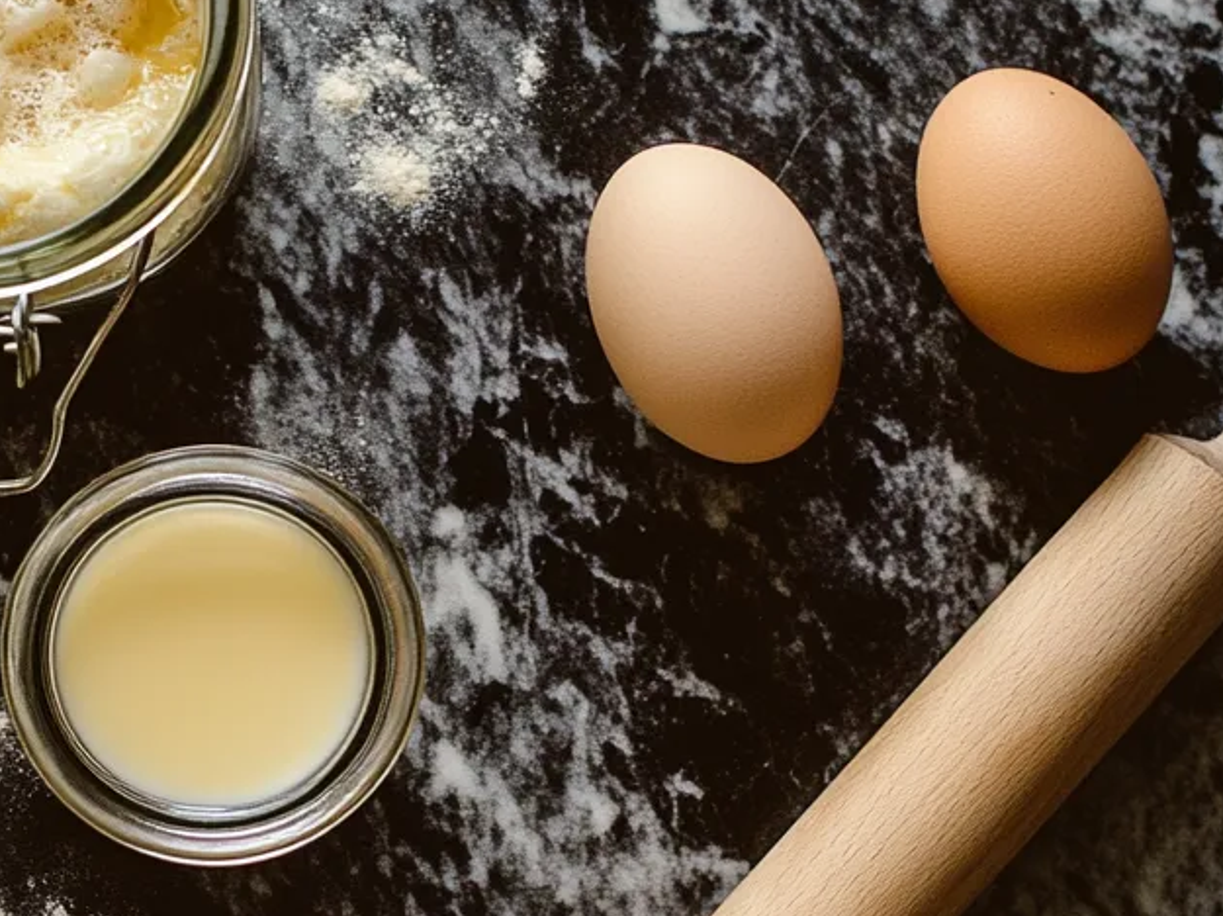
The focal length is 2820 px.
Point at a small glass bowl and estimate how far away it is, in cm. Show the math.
Pixel: (243, 819)
Opposite edges: (79, 815), (353, 498)
Size in the image = √((353 - 79)² + (815 - 498)²) = 419 px
Physical size ≈ 7.5 cm
Distance from the camera = focal length · physical size / size in the image = 2820 · 7.5 / 419 = 50.5 cm
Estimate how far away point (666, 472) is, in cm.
53.0
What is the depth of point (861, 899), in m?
0.490
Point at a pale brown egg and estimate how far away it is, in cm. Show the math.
Pixel: (713, 304)
Opposite edges: (648, 151), (777, 455)
Size in the image = √((777 - 648)² + (455 - 151)²) = 330 px
Physical size ≈ 5.9 cm
Distance from the camera = focal length · physical size / size in the image = 2820 · 5.9 / 330 = 50.4 cm
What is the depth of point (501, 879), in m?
0.529
